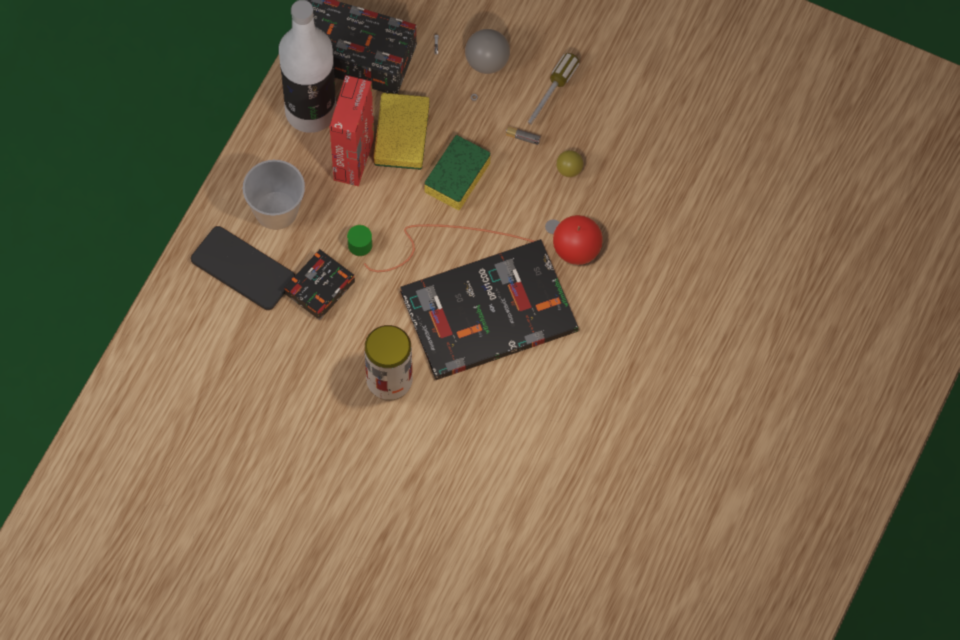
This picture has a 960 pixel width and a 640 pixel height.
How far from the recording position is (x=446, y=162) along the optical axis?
4860mm

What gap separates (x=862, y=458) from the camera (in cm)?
471.2

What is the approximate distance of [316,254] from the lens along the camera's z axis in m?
4.806

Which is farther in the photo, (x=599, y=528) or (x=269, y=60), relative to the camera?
(x=269, y=60)

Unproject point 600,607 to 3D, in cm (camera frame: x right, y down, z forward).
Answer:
(16.7, 39.7, 462.0)

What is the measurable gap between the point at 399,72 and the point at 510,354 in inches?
18.16

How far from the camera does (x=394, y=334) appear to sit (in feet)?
15.262

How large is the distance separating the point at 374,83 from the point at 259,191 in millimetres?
243

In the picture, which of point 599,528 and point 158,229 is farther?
point 158,229

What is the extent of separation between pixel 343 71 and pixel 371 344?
49.1 cm

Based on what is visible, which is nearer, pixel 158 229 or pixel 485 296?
pixel 485 296

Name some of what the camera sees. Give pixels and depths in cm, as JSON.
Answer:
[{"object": "box", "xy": [319, 284], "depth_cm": 478.7}]

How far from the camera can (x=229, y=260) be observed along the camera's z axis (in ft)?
15.820

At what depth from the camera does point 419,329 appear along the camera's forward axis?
477.0 cm

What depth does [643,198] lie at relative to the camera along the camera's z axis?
15.995 ft

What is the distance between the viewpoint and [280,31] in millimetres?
5741

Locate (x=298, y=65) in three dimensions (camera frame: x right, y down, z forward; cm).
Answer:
(-25.7, -36.1, 473.8)

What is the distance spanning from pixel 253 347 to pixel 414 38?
0.534 metres
